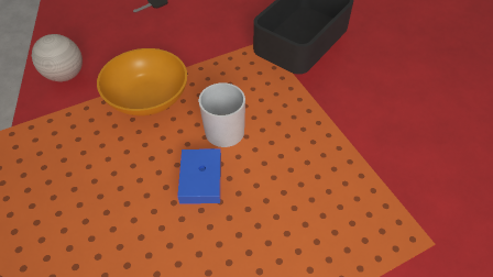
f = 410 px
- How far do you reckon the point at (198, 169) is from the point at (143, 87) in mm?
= 172
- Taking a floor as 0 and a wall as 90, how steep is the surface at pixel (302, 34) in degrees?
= 0
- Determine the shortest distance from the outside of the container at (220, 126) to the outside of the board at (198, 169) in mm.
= 14
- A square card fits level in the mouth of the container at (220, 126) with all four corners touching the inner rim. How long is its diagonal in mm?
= 50
